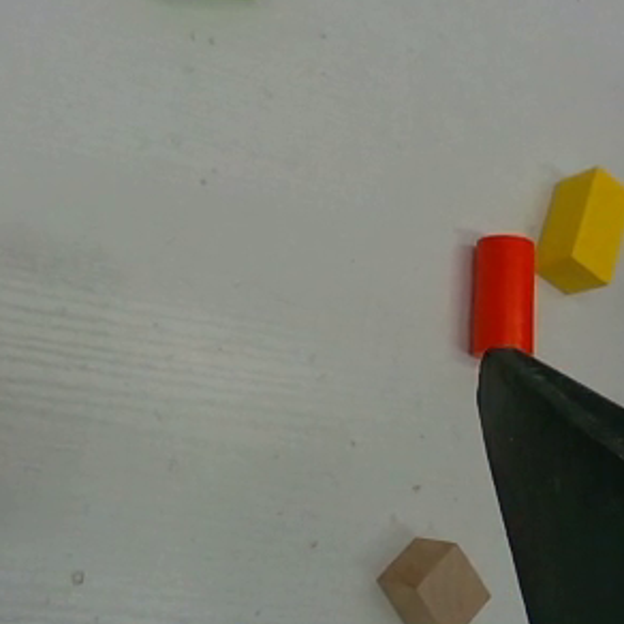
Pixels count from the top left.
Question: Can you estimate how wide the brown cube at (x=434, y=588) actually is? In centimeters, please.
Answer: About 3.2 cm.

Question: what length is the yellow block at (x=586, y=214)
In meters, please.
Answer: My estimate is 0.055 m.

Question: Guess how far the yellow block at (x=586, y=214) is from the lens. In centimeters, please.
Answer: About 35.5 cm.

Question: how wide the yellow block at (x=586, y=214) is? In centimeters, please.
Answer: 3.3 cm wide.

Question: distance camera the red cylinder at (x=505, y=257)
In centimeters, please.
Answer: 33.9 cm from the camera.

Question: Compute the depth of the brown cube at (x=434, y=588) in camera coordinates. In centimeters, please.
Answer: Looks like 28.4 cm.

